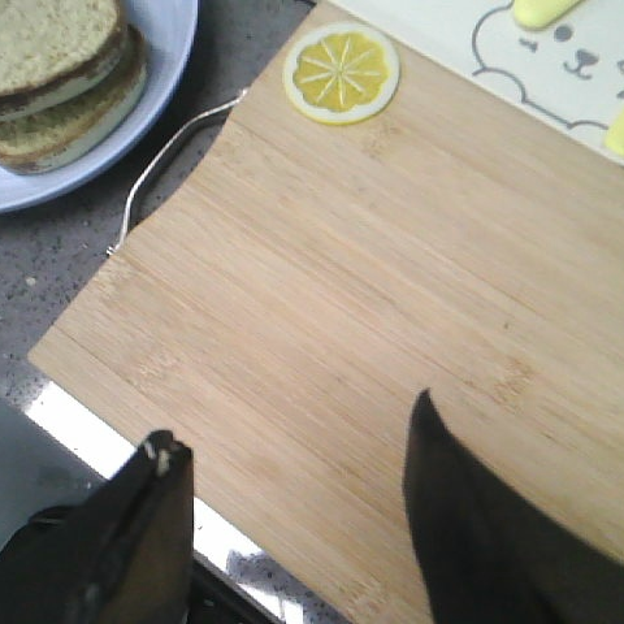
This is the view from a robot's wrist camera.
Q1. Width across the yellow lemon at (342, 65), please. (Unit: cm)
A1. 6.0

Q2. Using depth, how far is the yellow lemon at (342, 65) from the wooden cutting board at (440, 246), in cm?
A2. 10.7

